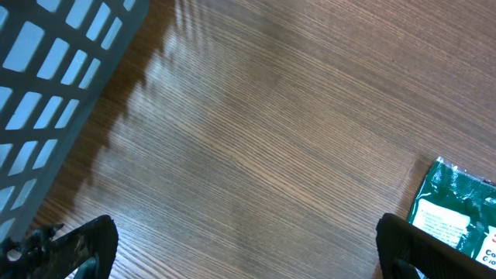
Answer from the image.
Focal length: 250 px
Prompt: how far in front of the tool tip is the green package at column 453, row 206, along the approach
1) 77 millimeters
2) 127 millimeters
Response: 2

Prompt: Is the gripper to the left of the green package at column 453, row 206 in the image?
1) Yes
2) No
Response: 1

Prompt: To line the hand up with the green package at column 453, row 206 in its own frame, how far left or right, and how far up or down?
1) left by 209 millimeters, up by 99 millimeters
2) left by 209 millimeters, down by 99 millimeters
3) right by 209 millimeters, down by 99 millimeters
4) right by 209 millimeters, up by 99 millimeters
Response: 3

